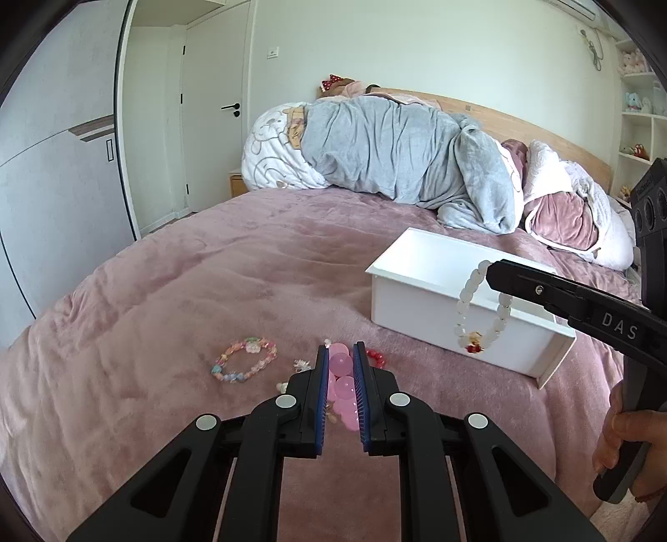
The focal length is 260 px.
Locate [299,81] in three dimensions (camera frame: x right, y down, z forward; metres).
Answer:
(-0.241, -1.345, 1.259)

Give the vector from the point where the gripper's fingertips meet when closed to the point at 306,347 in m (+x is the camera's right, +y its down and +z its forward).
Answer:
(-0.039, 0.045, 0.202)

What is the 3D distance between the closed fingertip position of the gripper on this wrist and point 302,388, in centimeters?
4.2

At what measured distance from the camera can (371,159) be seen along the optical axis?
829 mm

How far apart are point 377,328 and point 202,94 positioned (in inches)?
93.61

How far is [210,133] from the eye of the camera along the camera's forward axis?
169.4 cm

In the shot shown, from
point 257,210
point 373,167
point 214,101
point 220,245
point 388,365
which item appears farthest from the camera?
point 214,101

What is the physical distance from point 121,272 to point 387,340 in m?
0.505

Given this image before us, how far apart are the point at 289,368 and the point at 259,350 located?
0.048 metres

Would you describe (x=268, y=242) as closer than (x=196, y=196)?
Yes

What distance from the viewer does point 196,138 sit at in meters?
1.763

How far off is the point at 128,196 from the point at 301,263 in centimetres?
152.1

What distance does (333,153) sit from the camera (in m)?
0.828

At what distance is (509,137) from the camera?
3.200ft

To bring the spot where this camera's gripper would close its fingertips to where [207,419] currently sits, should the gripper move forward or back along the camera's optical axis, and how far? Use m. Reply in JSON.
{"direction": "back", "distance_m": 0.065}

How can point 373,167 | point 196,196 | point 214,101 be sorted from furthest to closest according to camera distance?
point 196,196
point 214,101
point 373,167

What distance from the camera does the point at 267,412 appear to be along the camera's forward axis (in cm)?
7.3

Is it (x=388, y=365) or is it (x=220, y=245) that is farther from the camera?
(x=220, y=245)

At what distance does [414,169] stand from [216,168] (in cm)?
178.4

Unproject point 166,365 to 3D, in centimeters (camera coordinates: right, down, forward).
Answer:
(-22.3, 10.1, 27.1)

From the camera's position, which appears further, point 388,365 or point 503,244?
point 503,244

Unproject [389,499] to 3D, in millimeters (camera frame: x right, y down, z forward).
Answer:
(49, 194, 171)

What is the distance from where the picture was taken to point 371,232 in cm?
67.5

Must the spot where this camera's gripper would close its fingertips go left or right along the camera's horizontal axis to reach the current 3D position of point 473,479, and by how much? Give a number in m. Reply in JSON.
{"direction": "right", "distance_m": 0.037}

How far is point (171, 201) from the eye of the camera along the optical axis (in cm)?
206.1

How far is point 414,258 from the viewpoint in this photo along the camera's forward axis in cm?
46.2

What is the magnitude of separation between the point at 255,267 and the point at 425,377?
35.8 centimetres
